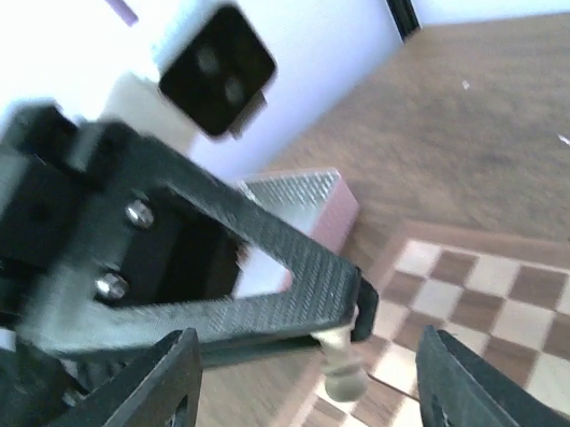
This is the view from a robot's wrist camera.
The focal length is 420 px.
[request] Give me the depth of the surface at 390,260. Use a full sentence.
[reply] Measured from the camera, the surface at 390,260 is 0.36 m away.
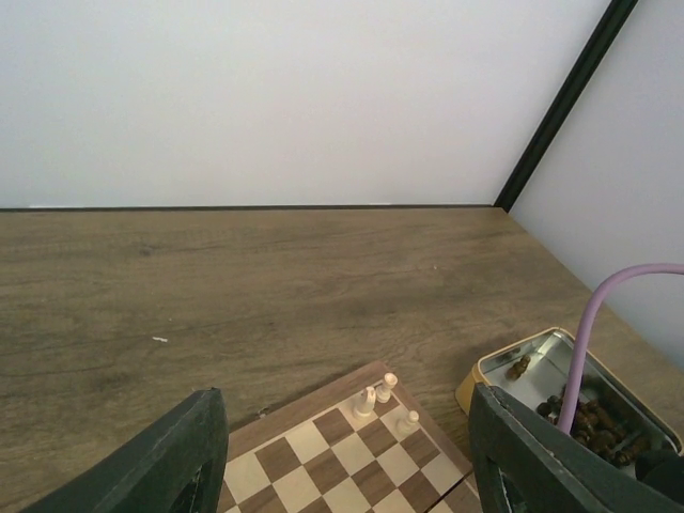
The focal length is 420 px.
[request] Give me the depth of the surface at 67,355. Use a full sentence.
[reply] Measured from the camera, the surface at 67,355 is 0.40 m away.
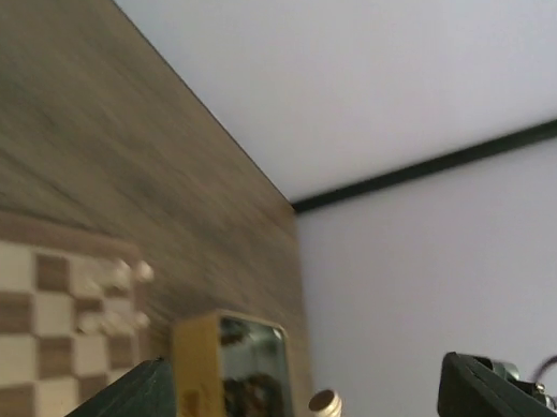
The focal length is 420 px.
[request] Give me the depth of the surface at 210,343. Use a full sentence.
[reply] Measured from the camera, the surface at 210,343 is 0.43 m away.
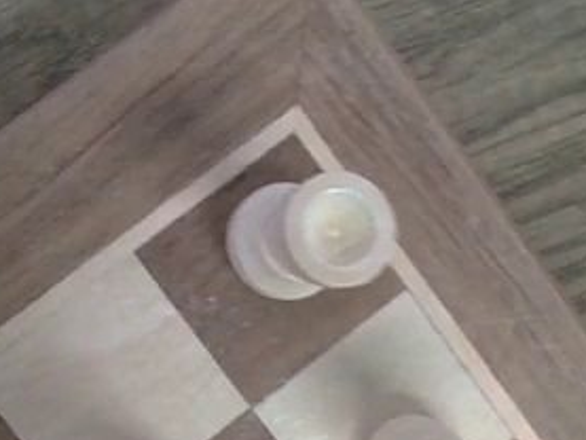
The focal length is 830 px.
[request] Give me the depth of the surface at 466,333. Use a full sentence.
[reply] Measured from the camera, the surface at 466,333 is 0.14 m away.
